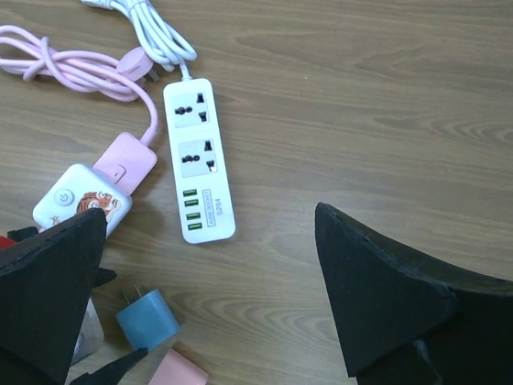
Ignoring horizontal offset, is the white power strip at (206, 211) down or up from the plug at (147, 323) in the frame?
Up.
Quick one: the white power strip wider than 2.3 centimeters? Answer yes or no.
Yes.
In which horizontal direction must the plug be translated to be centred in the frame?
Right.
